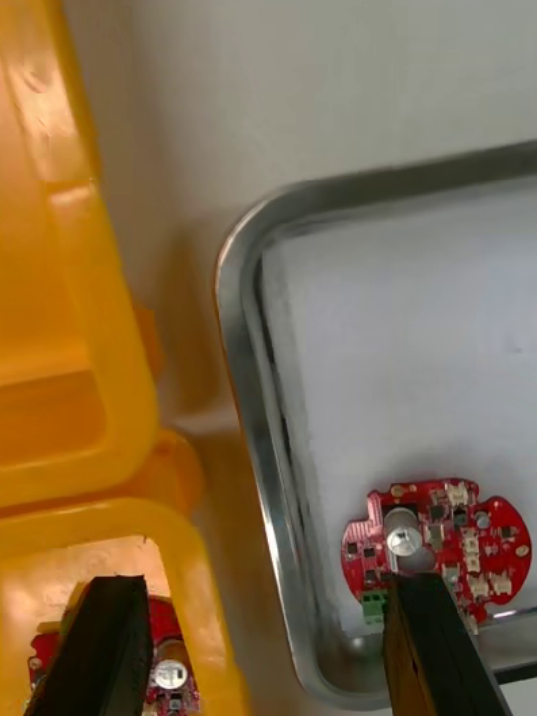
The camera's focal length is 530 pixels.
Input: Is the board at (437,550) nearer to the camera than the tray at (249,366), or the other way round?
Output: the tray
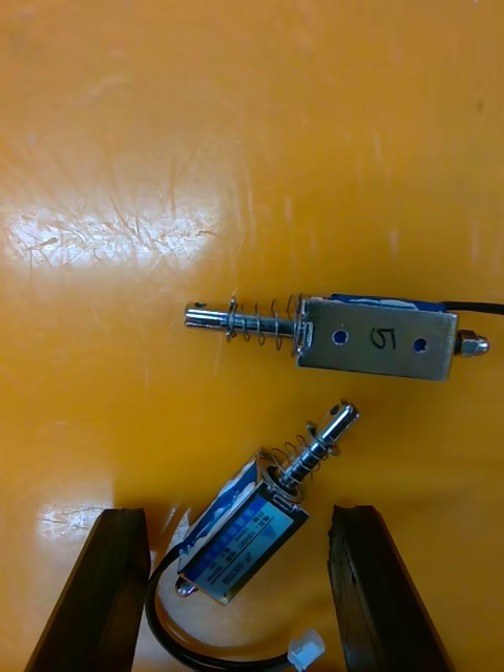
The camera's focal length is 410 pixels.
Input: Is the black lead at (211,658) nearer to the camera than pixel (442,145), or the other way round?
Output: pixel (442,145)
